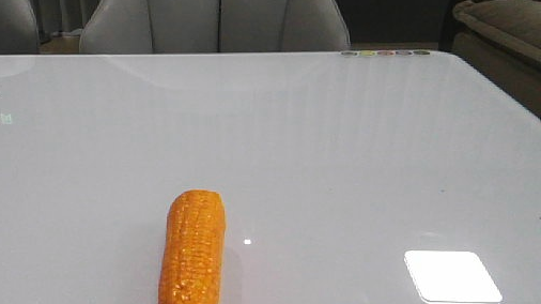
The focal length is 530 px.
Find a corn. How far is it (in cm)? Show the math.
Location: (195, 227)
Endpoints: (163, 256), (221, 261)
Span in the image = sqrt((221 - 163)**2 + (261 - 256)**2) = 58 px
Actual span ~ 3.8 cm
Depth = focal length * actual span / span in the image = 530 * 3.8 / 58 = 34.7 cm
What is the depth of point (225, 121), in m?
0.628
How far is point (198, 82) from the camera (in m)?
0.747
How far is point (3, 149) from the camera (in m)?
0.571
